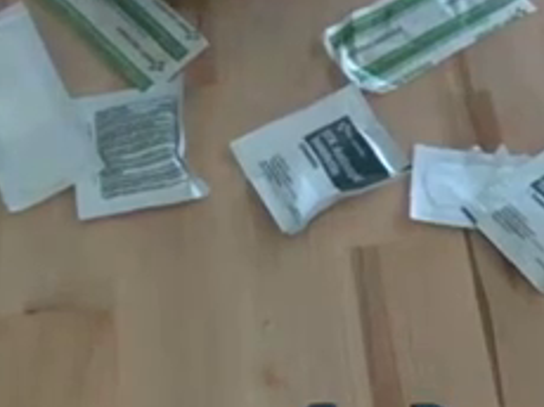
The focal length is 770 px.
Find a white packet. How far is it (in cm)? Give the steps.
Location: (325, 154)
Endpoints: (258, 192), (379, 123)
Apparent size = sqrt((379 - 258)^2 + (192 - 123)^2) = 139 px
Physical size ≈ 5.6 cm
Distance from the camera = focal length * physical size / apparent size = 770 * 5.6 / 139 = 31.0 cm
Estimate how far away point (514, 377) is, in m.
0.273
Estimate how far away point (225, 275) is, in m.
0.286
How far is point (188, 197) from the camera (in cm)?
29.6
